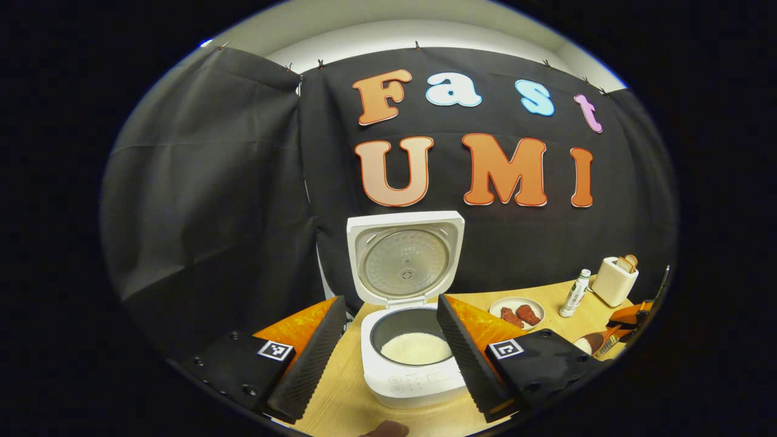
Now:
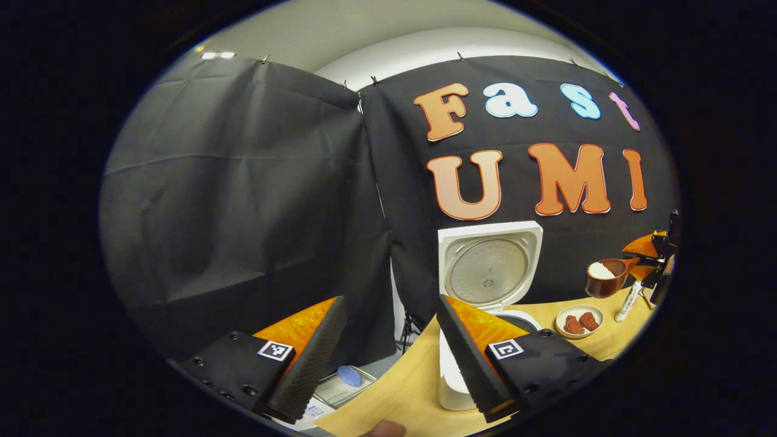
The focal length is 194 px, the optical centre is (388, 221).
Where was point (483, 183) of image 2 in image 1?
[411, 170]
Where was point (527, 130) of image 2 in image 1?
[465, 120]
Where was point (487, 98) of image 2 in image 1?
[429, 86]
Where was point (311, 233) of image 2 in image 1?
[231, 221]
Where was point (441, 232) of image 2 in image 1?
[351, 220]
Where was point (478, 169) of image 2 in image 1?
[407, 155]
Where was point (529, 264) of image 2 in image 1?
[451, 256]
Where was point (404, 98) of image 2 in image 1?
[344, 82]
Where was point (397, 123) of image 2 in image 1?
[332, 106]
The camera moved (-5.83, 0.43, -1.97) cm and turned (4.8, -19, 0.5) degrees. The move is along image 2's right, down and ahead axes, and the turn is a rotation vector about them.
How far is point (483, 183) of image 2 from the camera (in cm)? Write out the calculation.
Match in image 1: (411, 170)
Lens distortion: too large to triangulate
Estimated depth ≈ 67.3 cm
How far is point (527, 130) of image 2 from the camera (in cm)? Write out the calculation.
Match in image 1: (465, 120)
Lens distortion: too large to triangulate
Estimated depth ≈ 52.6 cm
